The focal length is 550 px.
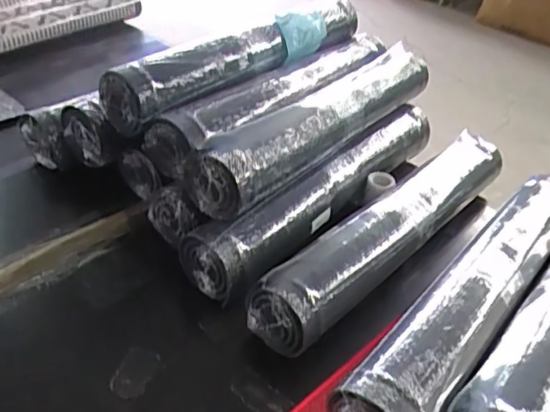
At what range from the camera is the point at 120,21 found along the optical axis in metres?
1.213

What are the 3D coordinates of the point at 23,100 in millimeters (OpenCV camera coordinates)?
(-490, -206, 1072)

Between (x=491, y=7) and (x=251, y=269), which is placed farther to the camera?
(x=491, y=7)

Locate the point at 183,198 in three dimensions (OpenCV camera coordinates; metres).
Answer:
(-0.126, -0.010, 0.754)

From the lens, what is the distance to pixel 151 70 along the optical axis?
0.740m

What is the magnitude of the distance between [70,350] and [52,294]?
0.107 metres

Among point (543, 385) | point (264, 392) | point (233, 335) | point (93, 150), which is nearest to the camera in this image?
point (543, 385)

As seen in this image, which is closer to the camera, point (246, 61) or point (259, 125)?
point (259, 125)

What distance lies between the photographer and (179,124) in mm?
762

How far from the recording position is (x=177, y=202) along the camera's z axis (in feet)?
2.485

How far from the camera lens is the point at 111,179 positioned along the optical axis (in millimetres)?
873

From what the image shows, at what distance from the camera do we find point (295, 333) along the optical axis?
0.652m

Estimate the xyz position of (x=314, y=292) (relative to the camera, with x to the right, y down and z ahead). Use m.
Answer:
(0.048, 0.105, 0.664)

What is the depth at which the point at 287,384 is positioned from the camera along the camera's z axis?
646 mm

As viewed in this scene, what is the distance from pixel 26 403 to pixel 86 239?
0.246 m

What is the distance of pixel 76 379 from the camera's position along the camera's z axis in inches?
24.94

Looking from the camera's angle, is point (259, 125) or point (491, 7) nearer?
point (259, 125)

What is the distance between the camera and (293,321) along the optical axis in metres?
0.643

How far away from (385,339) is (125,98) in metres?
0.452

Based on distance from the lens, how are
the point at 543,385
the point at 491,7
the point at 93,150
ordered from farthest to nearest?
the point at 491,7 → the point at 93,150 → the point at 543,385

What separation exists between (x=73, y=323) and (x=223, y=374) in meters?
0.212

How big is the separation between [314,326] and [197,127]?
1.019ft

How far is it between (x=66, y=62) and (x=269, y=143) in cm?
66.1
